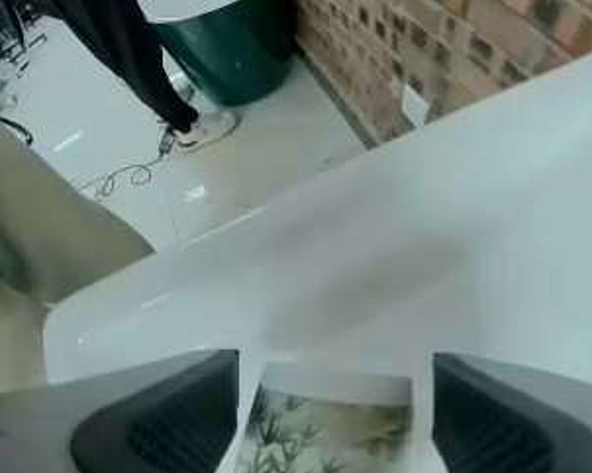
How far back from the lens is pixel column 104, row 154?
1. 277.2 centimetres
2. 136.1 centimetres
2. 136.1 centimetres
What is the direct line distance between pixel column 293, row 14 and pixel column 210, row 79?
1. 88.0 centimetres
2. 44.1 centimetres
3. 124.4 centimetres
4. 62.3 centimetres
2. 44.1 centimetres
Can you tell me whether pixel column 210, row 79 or pixel column 69, row 150 is closer to the camera?
1. pixel column 69, row 150
2. pixel column 210, row 79
2. pixel column 210, row 79
Pixel column 91, row 130: less than 58 centimetres from camera?
1. No
2. Yes
1. No
Where along the depth axis is pixel column 581, row 118, counting from the camera?
1. 12.9 centimetres
2. 8.8 centimetres
1. 12.9 centimetres
For my depth test, please say which of pixel column 489, row 434 and pixel column 293, row 14 is the farther object.
1. pixel column 489, row 434
2. pixel column 293, row 14
2. pixel column 293, row 14
